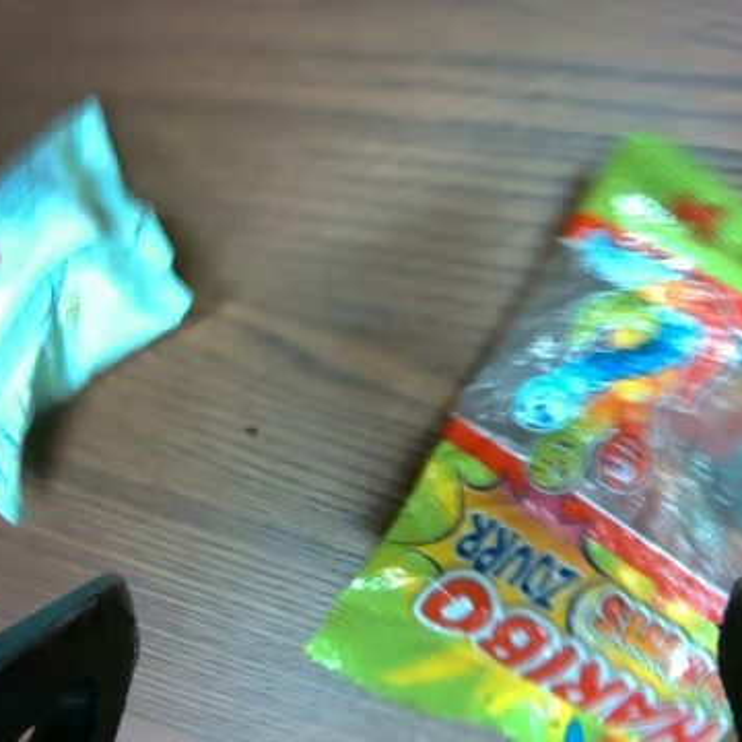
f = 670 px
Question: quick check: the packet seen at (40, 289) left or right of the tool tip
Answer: Left

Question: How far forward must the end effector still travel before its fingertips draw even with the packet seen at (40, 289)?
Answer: 4 inches

